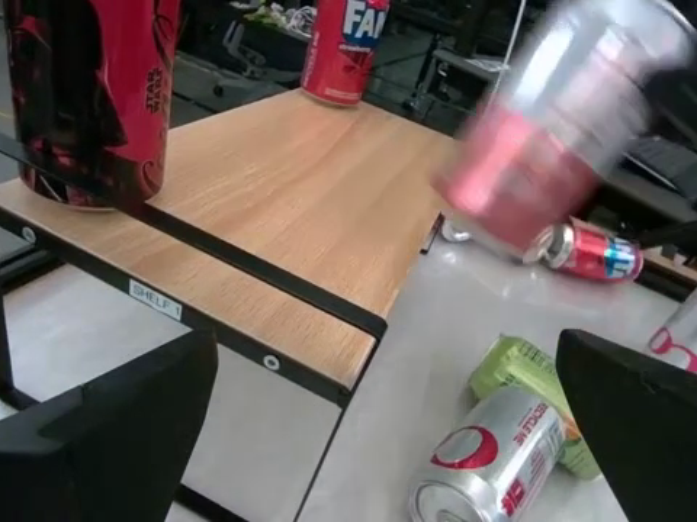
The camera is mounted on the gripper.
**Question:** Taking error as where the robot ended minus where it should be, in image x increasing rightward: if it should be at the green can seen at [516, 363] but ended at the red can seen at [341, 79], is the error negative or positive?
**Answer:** Negative

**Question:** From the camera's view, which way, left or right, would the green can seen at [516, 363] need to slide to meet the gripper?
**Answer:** Left

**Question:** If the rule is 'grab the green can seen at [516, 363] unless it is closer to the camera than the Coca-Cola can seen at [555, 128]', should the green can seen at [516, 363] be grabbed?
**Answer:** Yes

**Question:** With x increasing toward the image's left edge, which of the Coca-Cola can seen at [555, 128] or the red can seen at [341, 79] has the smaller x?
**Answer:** The Coca-Cola can

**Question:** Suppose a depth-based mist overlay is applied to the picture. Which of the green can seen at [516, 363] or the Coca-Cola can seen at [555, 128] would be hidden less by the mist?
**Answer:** The Coca-Cola can

